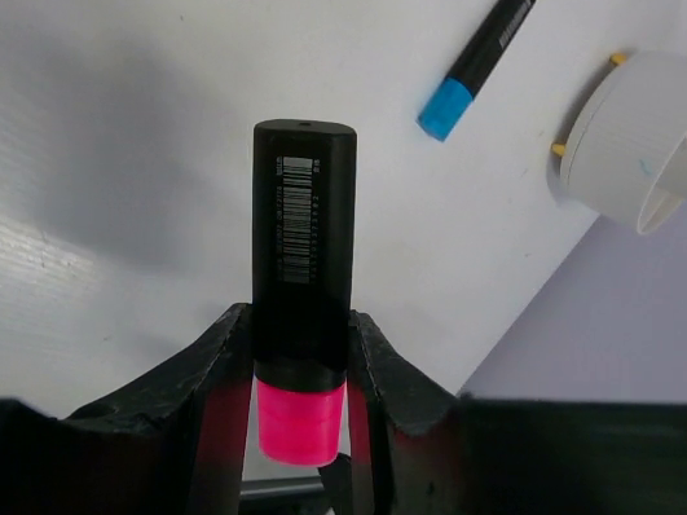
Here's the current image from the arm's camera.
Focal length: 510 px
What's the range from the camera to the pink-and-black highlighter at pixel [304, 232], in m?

Approx. 0.123 metres

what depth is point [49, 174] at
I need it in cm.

Approx. 19.5 centimetres

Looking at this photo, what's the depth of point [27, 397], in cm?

Approx. 24.3 centimetres

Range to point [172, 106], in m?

Approx. 0.214 metres

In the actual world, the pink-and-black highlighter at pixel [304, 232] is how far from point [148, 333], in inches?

Approx. 7.3 inches

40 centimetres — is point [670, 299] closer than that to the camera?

No

